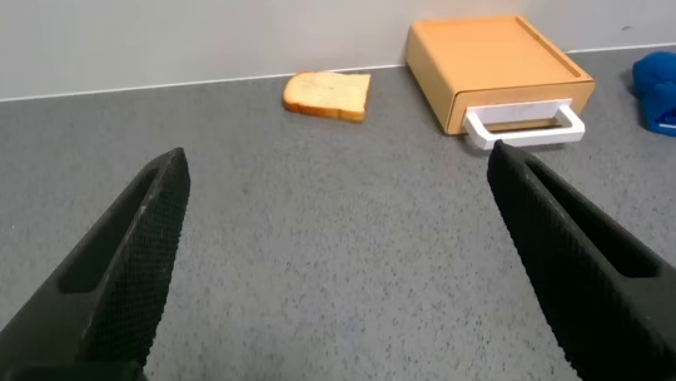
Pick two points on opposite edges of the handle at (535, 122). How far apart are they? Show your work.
Real size ~ 11.0 cm
Opposite edges: (466, 129), (580, 119)
Size in the image = sqrt((580 - 466)**2 + (129 - 119)**2) = 114 px
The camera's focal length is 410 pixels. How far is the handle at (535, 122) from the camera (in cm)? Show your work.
Depth = focal length * real size / size in the image = 410 * 11.0 / 114 = 39.6 cm
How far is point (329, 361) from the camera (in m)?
0.251
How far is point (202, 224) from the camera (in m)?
0.332
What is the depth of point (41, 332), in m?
0.064
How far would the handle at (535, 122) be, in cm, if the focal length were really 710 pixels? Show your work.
Depth = focal length * real size / size in the image = 710 * 11.0 / 114 = 68.5 cm
